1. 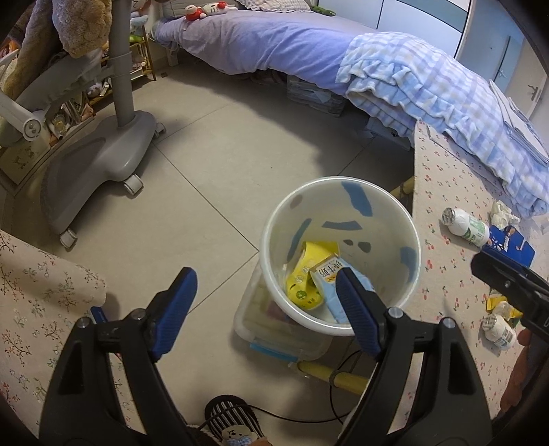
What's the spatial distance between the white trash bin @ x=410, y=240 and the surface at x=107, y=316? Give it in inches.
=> About 26.8 inches.
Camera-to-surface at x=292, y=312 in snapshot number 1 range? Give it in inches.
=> About 7.0 inches.
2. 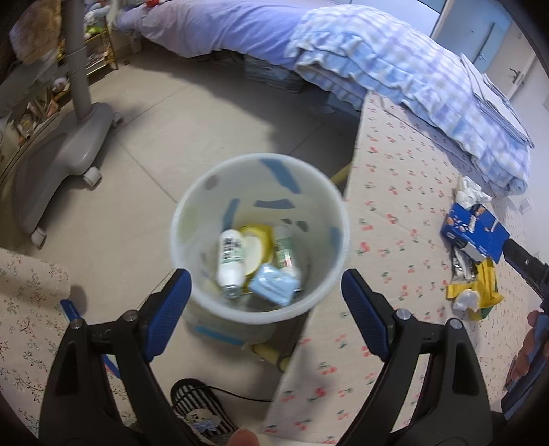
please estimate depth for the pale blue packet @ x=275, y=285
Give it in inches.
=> About 9.1 inches.
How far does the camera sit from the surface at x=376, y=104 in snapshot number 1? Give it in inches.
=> About 17.9 inches.
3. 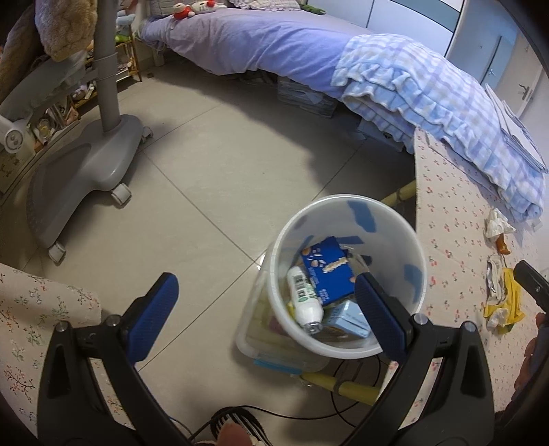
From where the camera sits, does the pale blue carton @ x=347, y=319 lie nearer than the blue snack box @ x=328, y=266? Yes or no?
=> Yes.
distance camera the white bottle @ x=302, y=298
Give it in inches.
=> About 10.5 inches.
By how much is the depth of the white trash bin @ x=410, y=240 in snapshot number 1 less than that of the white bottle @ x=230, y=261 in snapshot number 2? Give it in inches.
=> 2.8 inches.
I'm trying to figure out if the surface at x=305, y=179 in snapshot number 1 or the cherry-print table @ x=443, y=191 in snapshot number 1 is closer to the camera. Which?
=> The cherry-print table @ x=443, y=191 in snapshot number 1.
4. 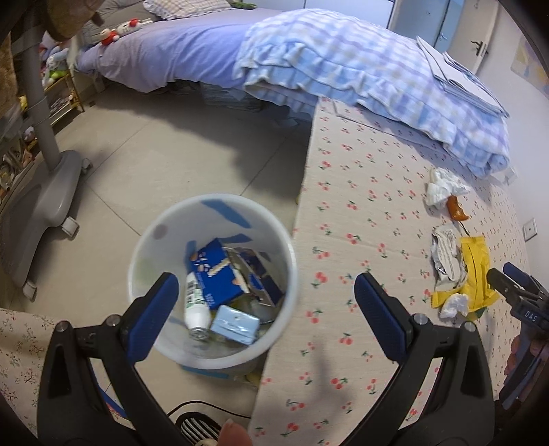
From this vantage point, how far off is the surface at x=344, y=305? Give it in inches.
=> About 7.3 inches.
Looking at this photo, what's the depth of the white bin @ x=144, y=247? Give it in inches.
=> About 8.5 inches.
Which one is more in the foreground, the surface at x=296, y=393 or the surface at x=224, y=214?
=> The surface at x=296, y=393.
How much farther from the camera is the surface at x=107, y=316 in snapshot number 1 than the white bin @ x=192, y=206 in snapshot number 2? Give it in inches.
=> 6.6 inches.
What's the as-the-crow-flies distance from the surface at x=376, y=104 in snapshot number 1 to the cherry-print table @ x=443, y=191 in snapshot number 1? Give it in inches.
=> About 12.8 inches.
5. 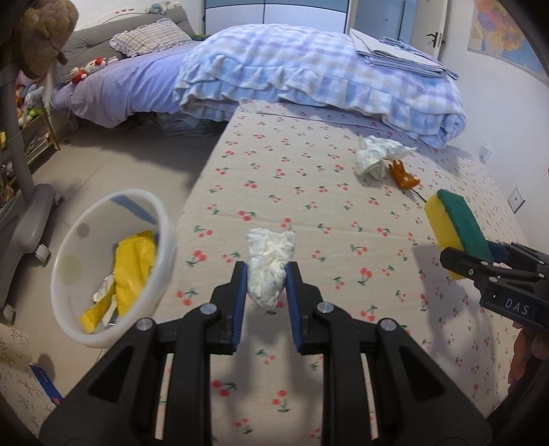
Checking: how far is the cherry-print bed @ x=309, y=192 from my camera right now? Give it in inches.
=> About 9.4 inches.
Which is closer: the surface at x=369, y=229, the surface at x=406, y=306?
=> The surface at x=406, y=306.
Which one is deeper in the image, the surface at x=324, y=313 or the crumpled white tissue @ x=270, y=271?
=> The crumpled white tissue @ x=270, y=271.
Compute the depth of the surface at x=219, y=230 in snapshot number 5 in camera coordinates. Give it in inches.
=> About 7.7 inches.
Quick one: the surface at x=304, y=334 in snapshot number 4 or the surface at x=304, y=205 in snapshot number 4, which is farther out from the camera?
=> The surface at x=304, y=205 in snapshot number 4.
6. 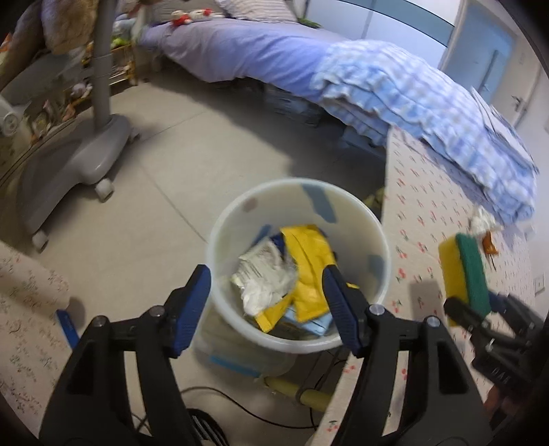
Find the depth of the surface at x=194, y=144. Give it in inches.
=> About 28.3 inches.
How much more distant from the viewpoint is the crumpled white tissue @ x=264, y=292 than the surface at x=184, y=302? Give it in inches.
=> About 5.8 inches.
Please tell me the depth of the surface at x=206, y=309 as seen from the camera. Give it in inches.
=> About 12.6 inches.
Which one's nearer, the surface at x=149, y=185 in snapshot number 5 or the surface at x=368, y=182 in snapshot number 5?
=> The surface at x=368, y=182 in snapshot number 5.
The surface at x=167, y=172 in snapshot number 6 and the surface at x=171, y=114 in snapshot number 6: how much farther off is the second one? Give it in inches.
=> About 7.7 inches.
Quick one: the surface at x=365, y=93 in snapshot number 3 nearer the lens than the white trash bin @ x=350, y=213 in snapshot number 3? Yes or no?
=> No.
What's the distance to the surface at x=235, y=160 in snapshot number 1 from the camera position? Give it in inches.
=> About 26.9 inches.
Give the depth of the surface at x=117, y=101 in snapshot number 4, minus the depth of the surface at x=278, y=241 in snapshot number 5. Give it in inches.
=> 30.4 inches.
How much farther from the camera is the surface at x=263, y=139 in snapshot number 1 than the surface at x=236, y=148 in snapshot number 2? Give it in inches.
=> 3.9 inches.
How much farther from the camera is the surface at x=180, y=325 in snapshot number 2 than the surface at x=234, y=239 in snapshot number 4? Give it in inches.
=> 4.1 inches.
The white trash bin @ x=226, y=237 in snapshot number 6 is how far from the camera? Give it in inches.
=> About 8.9 inches.
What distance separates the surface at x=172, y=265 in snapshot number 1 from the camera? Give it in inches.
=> About 19.7 inches.
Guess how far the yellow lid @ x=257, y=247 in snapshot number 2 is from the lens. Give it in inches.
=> About 12.4 inches.
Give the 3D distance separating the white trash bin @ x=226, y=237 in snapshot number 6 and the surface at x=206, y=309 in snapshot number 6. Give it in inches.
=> About 6.8 inches.
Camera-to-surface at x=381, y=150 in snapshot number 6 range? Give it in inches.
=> About 32.1 inches.
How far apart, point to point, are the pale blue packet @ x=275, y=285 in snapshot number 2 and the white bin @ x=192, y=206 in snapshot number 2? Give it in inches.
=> About 5.2 inches.
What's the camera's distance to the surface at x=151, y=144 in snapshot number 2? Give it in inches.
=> About 24.5 inches.
